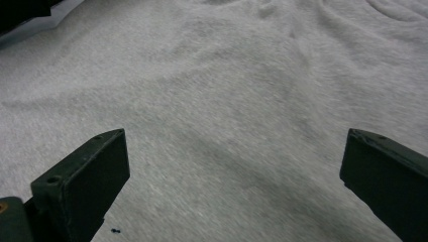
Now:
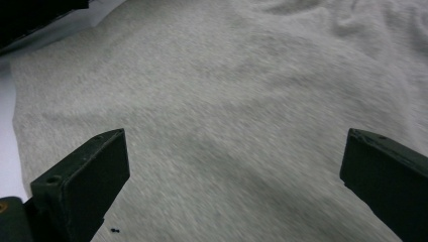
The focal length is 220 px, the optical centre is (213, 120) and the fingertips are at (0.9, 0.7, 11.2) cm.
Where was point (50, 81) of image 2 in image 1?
[12, 76]
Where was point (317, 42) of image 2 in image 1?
[235, 22]
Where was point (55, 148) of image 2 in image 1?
[12, 129]
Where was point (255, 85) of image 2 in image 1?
[187, 62]
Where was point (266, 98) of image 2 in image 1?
[193, 70]
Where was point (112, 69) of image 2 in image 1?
[68, 61]
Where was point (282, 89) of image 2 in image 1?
[207, 62]
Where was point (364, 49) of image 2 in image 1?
[277, 26]
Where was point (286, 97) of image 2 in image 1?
[209, 68]
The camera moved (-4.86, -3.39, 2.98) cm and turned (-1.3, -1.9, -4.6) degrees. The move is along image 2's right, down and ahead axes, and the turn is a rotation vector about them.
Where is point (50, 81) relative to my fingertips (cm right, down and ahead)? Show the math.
In image 1: (12, 76)
Lens distortion: small
With the camera's turn undone = (12, 76) rotated by (1.3, 1.9, 4.6) degrees = (28, 57)
Parallax in y = 57 - 81 = -24 px
Pixels from centre = 57 - 120 = -63 px
Depth = (focal length * move down - pixels from centre * move ahead) / parallax = (220 * (-3.39) - (-63) * 2.98) / (-24) = (-745.8 - (-187.74)) / (-24) = -558.06 / (-24) = 23.3 cm
Right of the camera: about -17.5 cm
Down from the camera: about -4.2 cm
From the fingertips = (right, down, depth) - fingertips = (-17.5, -4.2, 23.3) - (0.9, 0.7, 11.2) = (-18.4, -4.9, 12.1) cm
Would the fingertips close on that exact spot? no
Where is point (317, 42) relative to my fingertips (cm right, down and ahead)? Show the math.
In image 1: (235, 22)
Lens distortion: small
With the camera's turn undone = (235, 22) rotated by (1.3, 1.9, 4.6) degrees = (251, 18)
Parallax in x = 251 - 317 = -66 px
Pixels from centre = 251 - 213 = 38 px
Depth = (focal length * move right - pixels from centre * move ahead) / parallax = (220 * (-4.86) - 38 * 2.98) / (-66) = (-1069.2 - 113.24) / (-66) = -1182.44 / (-66) = 17.9 cm
Right of the camera = (x - centre x) * depth / focal length = (317 - 213) * 17.9 / 220 = 8.5 cm
Down from the camera = (y - centre y) * depth / focal length = (42 - 120) * 17.9 / 220 = -6.3 cm
From the fingertips = (right, down, depth) - fingertips = (8.5, -6.3, 17.9) - (0.9, 0.7, 11.2) = (7.6, -7.0, 6.7) cm
Would the fingertips close on that exact spot? no
